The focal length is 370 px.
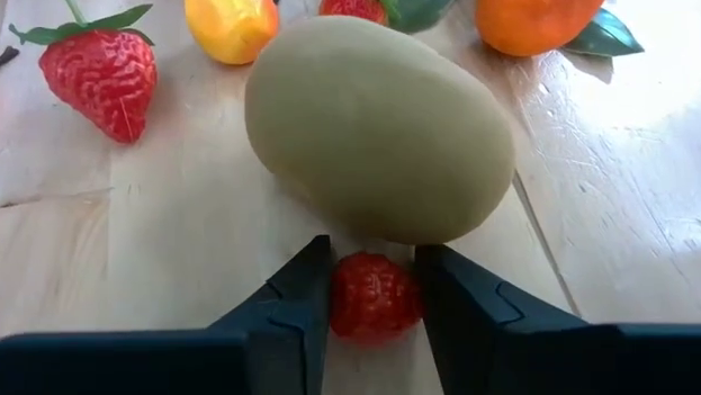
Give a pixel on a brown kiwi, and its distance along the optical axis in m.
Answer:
[379, 126], 0.073 m

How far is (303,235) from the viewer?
104mm

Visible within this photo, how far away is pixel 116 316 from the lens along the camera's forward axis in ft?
0.293

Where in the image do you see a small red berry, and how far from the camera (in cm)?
(374, 295), 8.7 cm

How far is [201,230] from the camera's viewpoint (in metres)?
0.102

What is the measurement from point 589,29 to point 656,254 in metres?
0.087

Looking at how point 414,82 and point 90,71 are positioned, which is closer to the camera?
point 414,82

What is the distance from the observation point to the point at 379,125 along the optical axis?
73 millimetres

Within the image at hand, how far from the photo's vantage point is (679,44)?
0.472 feet

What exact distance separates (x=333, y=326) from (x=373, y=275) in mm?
17

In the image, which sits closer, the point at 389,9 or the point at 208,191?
the point at 208,191

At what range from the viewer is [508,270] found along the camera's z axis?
10.4 centimetres

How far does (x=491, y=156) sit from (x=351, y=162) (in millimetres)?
29

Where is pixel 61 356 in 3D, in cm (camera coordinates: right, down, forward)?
(-2.8, 1.5, 3.4)

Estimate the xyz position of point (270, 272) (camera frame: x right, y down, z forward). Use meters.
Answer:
(-0.022, 0.020, 0.099)

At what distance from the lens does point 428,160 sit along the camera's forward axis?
74 millimetres

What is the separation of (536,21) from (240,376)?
0.445 feet

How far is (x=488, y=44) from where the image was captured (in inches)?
5.33
